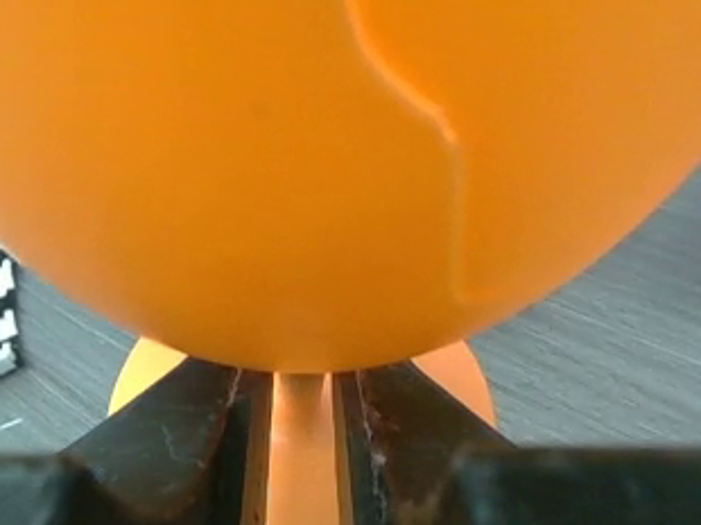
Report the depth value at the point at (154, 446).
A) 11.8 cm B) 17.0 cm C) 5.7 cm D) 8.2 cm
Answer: D)
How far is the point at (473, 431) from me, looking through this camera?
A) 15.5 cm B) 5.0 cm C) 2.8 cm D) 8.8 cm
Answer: D)
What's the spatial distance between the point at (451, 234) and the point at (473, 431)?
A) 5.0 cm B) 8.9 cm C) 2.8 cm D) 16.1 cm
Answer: C)
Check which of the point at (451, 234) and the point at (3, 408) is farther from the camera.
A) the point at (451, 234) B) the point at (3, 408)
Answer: B)
